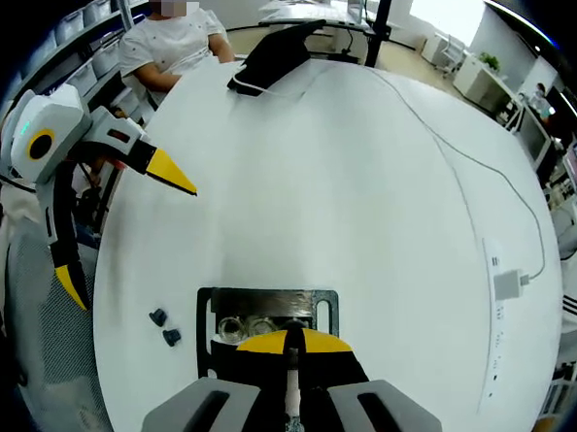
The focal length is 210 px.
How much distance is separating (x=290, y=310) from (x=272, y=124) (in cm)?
24.8

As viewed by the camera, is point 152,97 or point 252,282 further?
point 152,97

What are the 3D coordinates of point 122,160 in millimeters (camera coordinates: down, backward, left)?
(-48, -122, 132)

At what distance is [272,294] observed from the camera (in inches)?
5.76

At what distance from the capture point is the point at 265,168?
0.25 metres

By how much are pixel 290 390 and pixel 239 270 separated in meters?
0.12

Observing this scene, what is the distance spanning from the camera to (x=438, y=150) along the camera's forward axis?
0.908ft

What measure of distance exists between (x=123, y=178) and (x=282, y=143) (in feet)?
0.84

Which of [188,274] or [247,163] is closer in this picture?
[188,274]

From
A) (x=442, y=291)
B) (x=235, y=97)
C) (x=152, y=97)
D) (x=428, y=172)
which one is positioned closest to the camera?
(x=442, y=291)

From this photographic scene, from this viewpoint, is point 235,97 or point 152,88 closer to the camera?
point 235,97

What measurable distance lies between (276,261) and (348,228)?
8.4 centimetres

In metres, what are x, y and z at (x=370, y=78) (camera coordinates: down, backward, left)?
(-0.318, -0.365, -0.183)

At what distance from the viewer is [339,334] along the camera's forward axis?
169 mm

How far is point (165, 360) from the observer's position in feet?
0.49

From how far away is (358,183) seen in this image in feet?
0.78

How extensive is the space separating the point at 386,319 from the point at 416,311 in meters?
0.04

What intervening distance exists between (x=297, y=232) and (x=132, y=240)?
0.21 meters

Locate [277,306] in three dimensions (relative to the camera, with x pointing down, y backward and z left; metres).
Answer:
(0.066, -0.141, 0.008)

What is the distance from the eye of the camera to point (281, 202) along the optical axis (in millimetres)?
226

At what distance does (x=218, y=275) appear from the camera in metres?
0.19

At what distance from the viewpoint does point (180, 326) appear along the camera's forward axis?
0.549ft

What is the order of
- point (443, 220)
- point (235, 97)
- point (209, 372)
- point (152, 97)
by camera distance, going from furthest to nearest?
point (152, 97) → point (235, 97) → point (443, 220) → point (209, 372)
